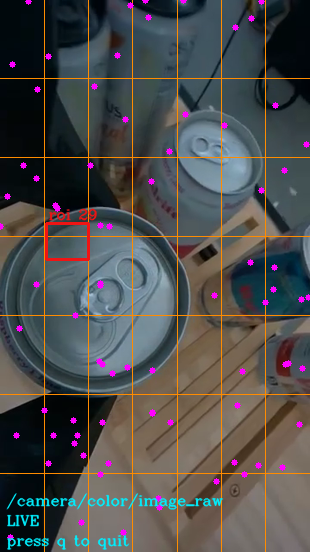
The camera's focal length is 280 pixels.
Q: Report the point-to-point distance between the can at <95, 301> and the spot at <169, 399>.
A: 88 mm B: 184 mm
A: B
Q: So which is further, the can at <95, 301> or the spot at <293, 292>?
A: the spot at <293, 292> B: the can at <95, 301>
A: A
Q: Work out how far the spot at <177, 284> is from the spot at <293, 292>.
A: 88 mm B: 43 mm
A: A
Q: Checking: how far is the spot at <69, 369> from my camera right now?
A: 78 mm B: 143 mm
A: A
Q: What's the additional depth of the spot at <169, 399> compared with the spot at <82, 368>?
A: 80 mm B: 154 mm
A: B
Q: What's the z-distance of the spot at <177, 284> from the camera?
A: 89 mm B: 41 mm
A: A
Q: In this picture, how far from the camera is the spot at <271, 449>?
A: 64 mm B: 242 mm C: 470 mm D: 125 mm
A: B
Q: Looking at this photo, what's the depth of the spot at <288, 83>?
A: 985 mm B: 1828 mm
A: B
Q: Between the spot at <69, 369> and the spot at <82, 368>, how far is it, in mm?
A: 3 mm
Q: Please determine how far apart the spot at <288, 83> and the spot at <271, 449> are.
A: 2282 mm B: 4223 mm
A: A
